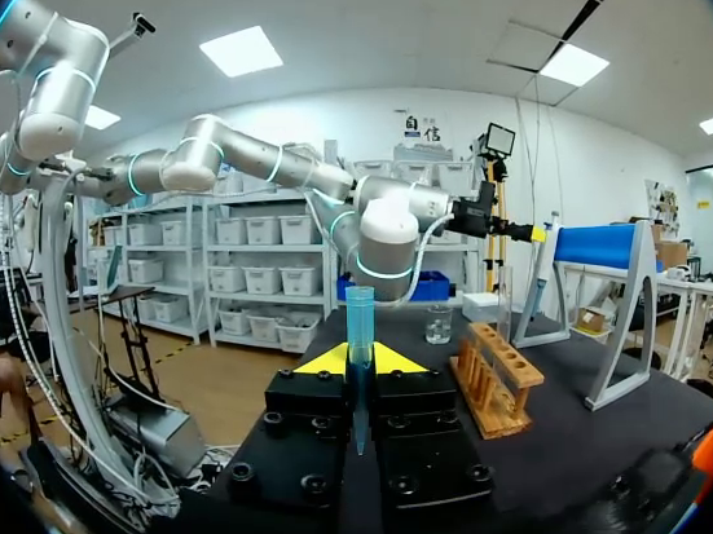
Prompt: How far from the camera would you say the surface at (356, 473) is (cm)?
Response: 23.5 centimeters.

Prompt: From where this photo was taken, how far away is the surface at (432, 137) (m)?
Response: 2.422 meters.

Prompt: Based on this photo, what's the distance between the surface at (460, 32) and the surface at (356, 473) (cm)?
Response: 250.5 centimeters.

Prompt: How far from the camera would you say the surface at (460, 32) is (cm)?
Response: 143.0 centimeters.

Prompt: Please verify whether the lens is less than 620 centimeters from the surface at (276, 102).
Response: Yes.

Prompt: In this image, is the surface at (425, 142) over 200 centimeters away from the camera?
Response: Yes.

